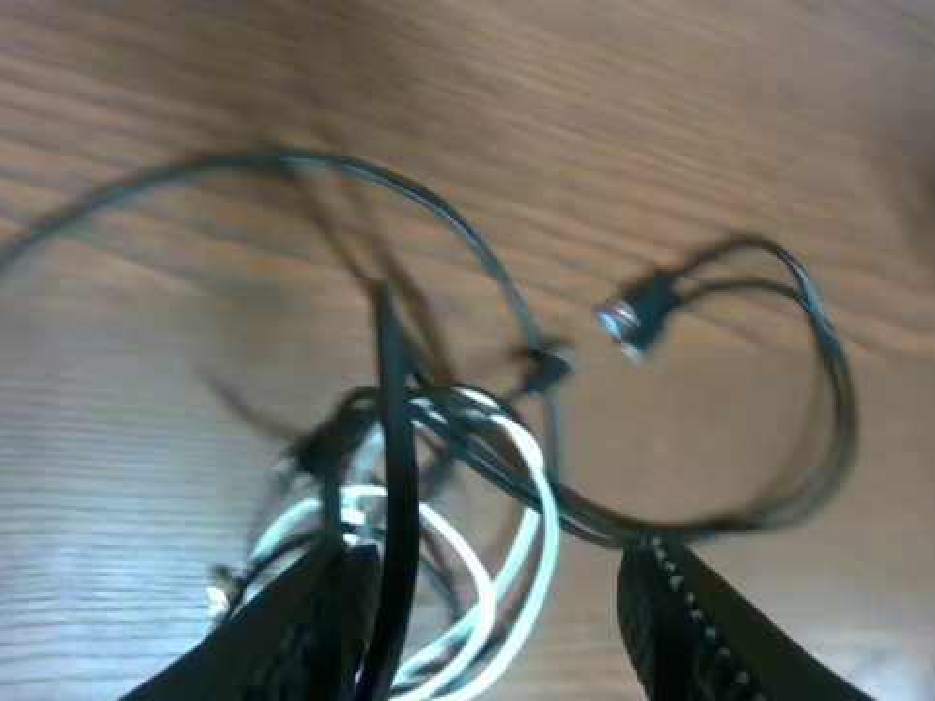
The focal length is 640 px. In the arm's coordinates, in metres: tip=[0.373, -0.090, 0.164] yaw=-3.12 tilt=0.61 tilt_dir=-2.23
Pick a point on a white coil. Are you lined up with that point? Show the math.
White coil: pixel (526, 516)
Spot straight below the gripper: (323, 433)
Offset right in the picture ≈ 0.091 m
Offset up in the picture ≈ -0.042 m
Picture right, in the arm's axes = (cos(yaw), sin(yaw)) = (cos(-3.12), sin(-3.12)) = (-1.000, -0.022)
Picture up, in the arm's axes = (-sin(yaw), cos(yaw)) = (0.022, -1.000)
Move = offset right × picture right + offset up × picture up = 0.091 × (-1.000, -0.022) + (-0.042) × (0.022, -1.000) = (-0.092, 0.040) m
Target = tip + move = (0.373, -0.090) + (-0.092, 0.040) = (0.281, -0.050) m
Distance to move = √((-0.092)² + 0.040²) = 0.100 m
Lined up (within 0.02 m)? 0.100 ≥ 0.02, so no
